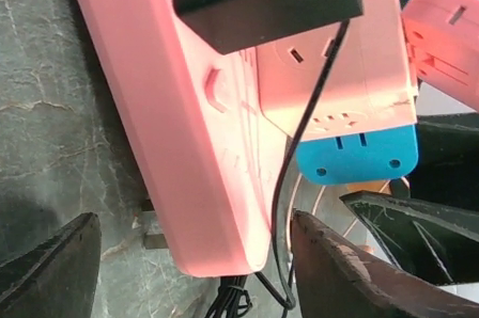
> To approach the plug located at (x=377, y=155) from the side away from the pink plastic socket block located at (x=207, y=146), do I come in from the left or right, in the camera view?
right
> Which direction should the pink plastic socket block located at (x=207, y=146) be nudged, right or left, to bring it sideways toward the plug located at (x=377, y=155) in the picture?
right
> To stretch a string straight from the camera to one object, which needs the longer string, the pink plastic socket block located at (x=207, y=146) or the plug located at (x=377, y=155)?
the plug
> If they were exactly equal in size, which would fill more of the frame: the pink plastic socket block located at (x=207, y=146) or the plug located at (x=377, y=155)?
the pink plastic socket block
